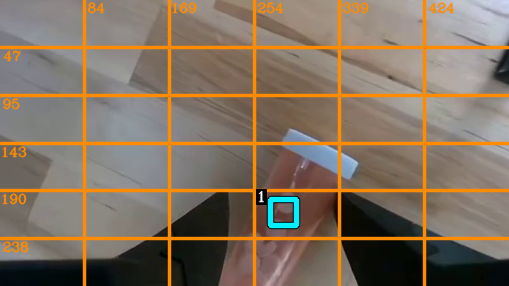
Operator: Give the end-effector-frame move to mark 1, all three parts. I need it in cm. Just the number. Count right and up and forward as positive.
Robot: [-0.2, -0.3, -0.5]
